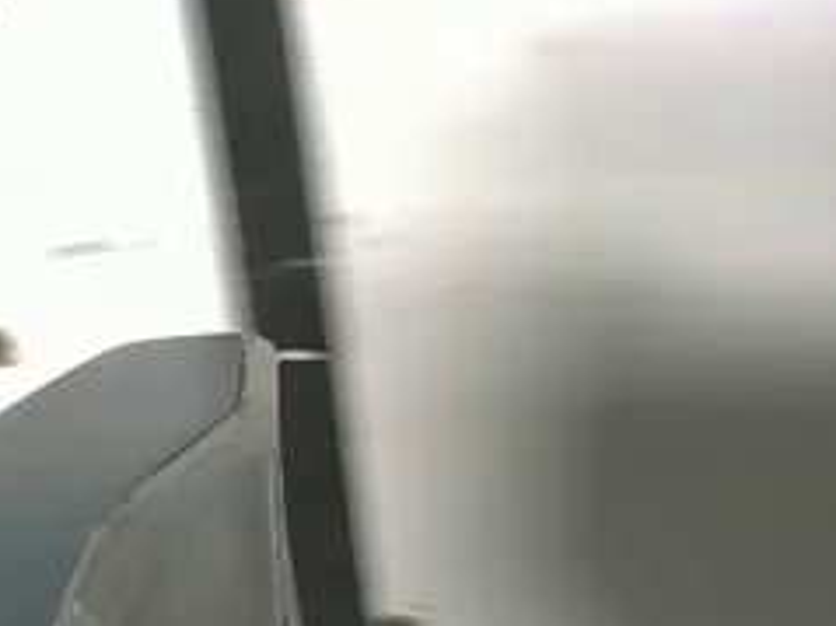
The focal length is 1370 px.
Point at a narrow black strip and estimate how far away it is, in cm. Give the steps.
Location: (236, 5)
Edges: (237, 286), (321, 275)
Apparent size = √((321 - 237)² + (286 - 275)²) = 85 px
Real size ≈ 1.6 cm
Depth = focal length · real size / apparent size = 1370 · 1.6 / 85 = 25.8 cm
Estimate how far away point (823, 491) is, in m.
0.25
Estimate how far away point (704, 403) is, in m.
0.25
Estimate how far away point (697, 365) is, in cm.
24.8
